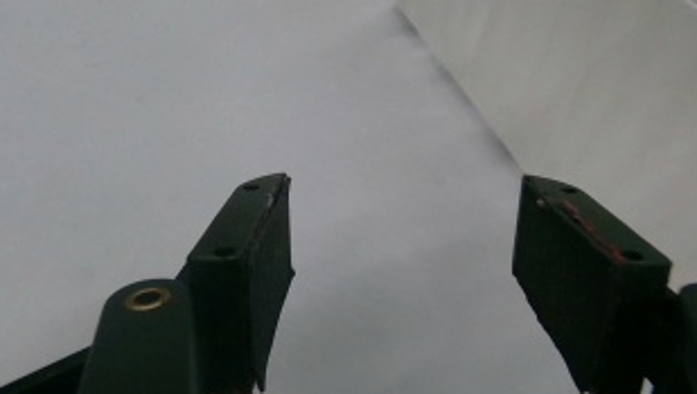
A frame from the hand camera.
the tray wall located at (601, 59) range from camera ... 0.130 m
lens-to-pixel (204, 226) distance ... 0.169 m
pixel (677, 93) camera range ... 0.110 m
direct distance pixel (607, 64)–pixel (650, 320) ... 0.082 m
pixel (673, 253) distance from lens ... 0.126 m
depth gap pixel (53, 149) vs pixel (650, 320) ... 0.113 m
